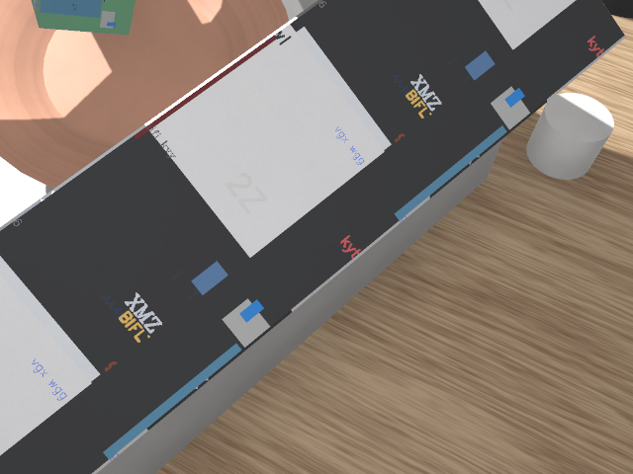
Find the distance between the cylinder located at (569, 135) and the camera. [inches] 14.7
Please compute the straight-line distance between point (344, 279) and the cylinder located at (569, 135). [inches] 6.6
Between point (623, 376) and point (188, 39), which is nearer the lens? point (623, 376)
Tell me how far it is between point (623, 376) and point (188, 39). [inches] 12.2
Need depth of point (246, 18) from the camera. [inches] 15.1
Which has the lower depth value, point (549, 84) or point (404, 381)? point (549, 84)
